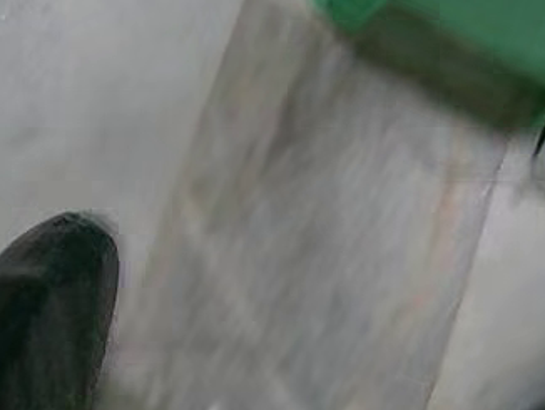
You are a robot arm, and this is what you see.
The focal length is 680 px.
Query: How far back from the lens is the point at (423, 394)?
Result: ~734 mm
Query: How far back from the lens is the point at (360, 263)?
Result: ~721 mm
Query: How far back from the lens is the point at (179, 332)?
Result: ~681 mm
Query: How far back from the lens is the point at (504, 228)?
Result: ~756 mm
Query: How far back from the lens is the point at (321, 231)?
Result: ~713 mm
Query: How far back from the lens is the point at (410, 260)?
Result: ~732 mm
Query: What's the depth to the point at (213, 32)?
Result: ~695 mm
